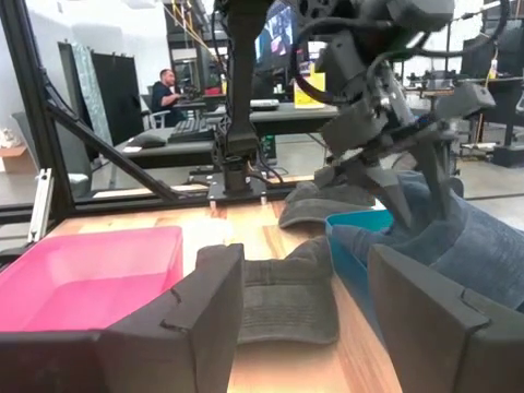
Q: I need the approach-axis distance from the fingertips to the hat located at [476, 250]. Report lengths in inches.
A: 7.9 in.
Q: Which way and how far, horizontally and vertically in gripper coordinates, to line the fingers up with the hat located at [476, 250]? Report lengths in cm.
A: Right 18.0 cm / down 10.8 cm.
